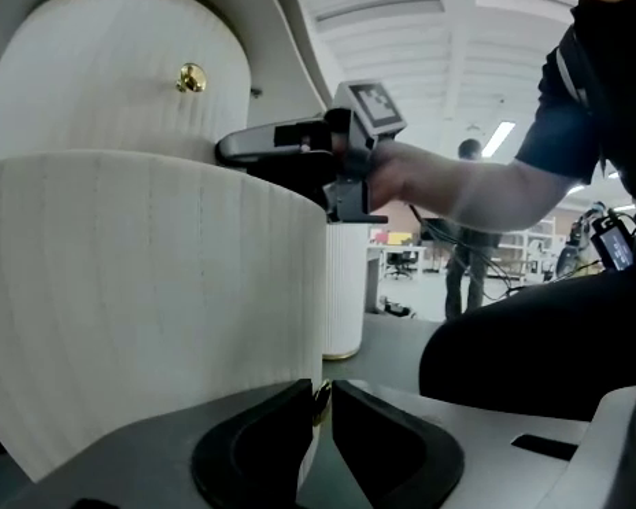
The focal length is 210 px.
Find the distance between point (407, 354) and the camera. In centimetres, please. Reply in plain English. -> In this image, the depth of point (407, 354) is roughly 79.0 cm.
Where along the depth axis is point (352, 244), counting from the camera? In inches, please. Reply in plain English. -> Measured from the camera, point (352, 244) is 29.3 in away.
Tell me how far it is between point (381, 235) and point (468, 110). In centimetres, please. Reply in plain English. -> Measured in 3D, the distance from point (381, 235) to point (468, 110) is 272.3 cm.
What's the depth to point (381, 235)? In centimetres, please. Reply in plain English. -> The depth of point (381, 235) is 431.5 cm.
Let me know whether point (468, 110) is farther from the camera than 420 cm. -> no
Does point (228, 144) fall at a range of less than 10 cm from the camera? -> no
